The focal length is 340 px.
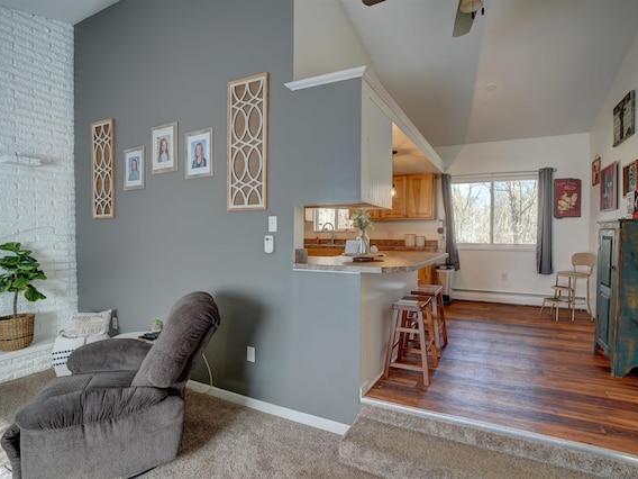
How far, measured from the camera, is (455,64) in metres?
3.89

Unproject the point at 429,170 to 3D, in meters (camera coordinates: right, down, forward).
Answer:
(1.79, -1.11, 5.34)

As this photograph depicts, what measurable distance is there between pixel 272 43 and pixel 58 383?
2.78 m

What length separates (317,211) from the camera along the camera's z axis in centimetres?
634

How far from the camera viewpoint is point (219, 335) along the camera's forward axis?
2911mm

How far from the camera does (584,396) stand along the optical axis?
2292 millimetres

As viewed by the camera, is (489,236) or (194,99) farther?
(489,236)

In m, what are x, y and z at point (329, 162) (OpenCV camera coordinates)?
(0.08, -0.55, 2.43)

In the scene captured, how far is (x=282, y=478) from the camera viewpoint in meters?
1.94

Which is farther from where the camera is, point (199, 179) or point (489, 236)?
point (489, 236)

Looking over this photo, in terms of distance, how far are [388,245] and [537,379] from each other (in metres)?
3.64

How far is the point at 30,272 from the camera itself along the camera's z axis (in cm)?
357

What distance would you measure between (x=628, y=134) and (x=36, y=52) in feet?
20.8

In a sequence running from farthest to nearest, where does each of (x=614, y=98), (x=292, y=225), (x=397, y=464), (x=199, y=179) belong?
1. (x=614, y=98)
2. (x=199, y=179)
3. (x=292, y=225)
4. (x=397, y=464)

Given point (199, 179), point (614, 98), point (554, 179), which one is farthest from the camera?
point (554, 179)

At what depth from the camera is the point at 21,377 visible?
3.50 metres

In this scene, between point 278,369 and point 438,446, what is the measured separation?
1.24 m

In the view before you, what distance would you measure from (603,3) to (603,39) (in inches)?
17.1

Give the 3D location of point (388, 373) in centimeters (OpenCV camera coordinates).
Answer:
(55, 106, 264)

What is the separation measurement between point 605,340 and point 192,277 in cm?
372

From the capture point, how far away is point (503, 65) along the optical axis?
384 centimetres

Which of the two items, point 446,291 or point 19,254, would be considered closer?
point 19,254

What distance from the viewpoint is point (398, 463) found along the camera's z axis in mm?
1903
